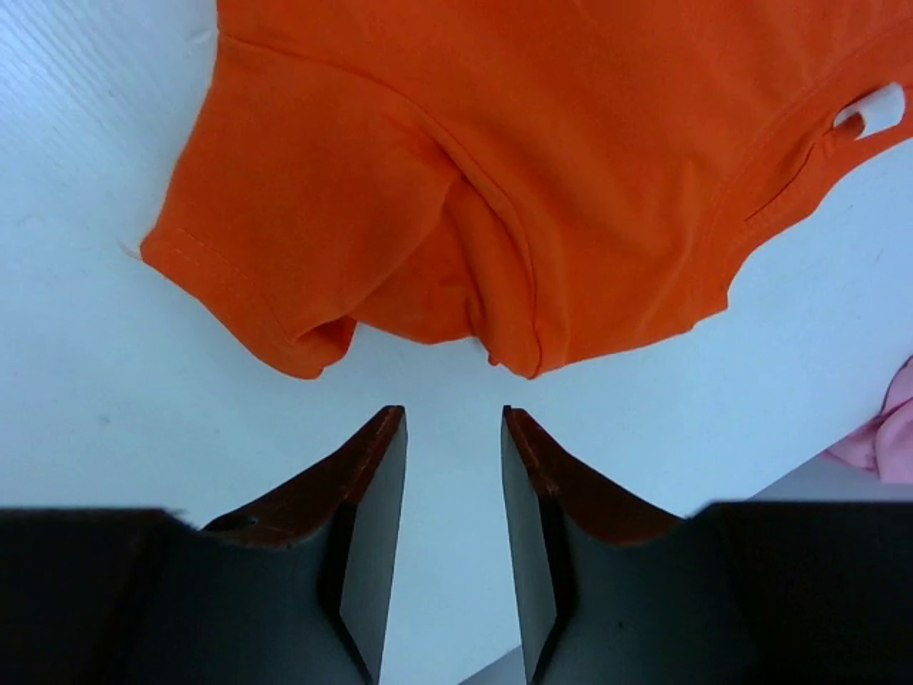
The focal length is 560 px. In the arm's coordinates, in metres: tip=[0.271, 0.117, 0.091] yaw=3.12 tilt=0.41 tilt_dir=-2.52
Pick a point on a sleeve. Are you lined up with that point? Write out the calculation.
Sleeve: at (273, 243)
Spot straight below the gripper: (384, 284)
Offset right in the picture ≈ -0.036 m
Offset up in the picture ≈ 0.021 m
Picture right, in the arm's axes = (cos(yaw), sin(yaw)) = (cos(3.12), sin(3.12)) = (-1.000, 0.022)
Picture up, in the arm's axes = (-sin(yaw), cos(yaw)) = (-0.022, -1.000)
Move = offset right * picture right + offset up * picture up = -0.036 * (-1.000, 0.022) + 0.021 * (-0.022, -1.000) = (0.036, -0.022) m
Goal = tip + move = (0.271, 0.117) + (0.036, -0.022) = (0.307, 0.095) m
Distance to move = sqrt(0.036^2 + (-0.022)^2) = 0.042 m
Lined up (within 0.02 m)? 0.042 >= 0.02, so no
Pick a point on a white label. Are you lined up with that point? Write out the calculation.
White label: at (870, 107)
Spot straight below the gripper: (384, 284)
Offset right in the picture ≈ 0.236 m
Offset up in the picture ≈ 0.041 m
Picture right, in the arm's axes = (cos(yaw), sin(yaw)) = (cos(3.12), sin(3.12)) = (-1.000, 0.022)
Picture up, in the arm's axes = (-sin(yaw), cos(yaw)) = (-0.022, -1.000)
Move = offset right * picture right + offset up * picture up = 0.236 * (-1.000, 0.022) + 0.041 * (-0.022, -1.000) = (-0.237, -0.036) m
Goal = tip + move = (0.271, 0.117) + (-0.237, -0.036) = (0.034, 0.081) m
Distance to move = sqrt((-0.237)^2 + (-0.036)^2) = 0.240 m
Lined up (within 0.02 m)? 0.240 >= 0.02, so no
